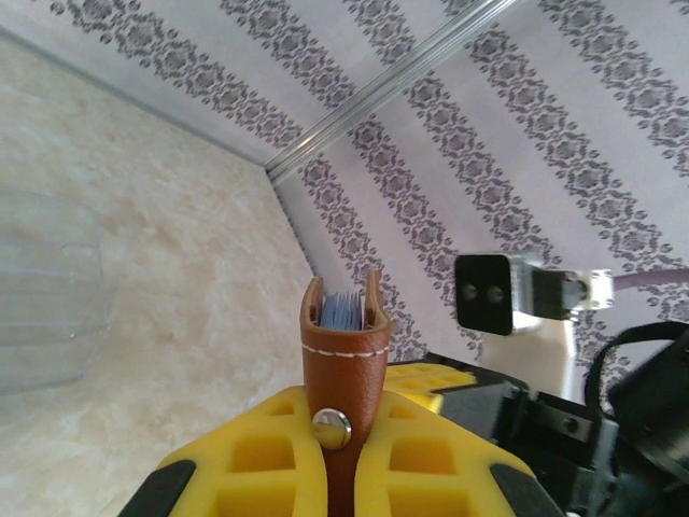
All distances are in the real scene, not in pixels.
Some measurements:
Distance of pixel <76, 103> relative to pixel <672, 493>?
61.8 cm
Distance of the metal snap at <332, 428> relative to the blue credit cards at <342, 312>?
2.4 cm
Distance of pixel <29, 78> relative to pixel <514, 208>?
69.0 cm
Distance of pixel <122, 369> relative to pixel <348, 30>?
61.2 cm
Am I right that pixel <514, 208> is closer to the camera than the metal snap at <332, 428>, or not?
no
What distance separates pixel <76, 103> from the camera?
47.6 cm
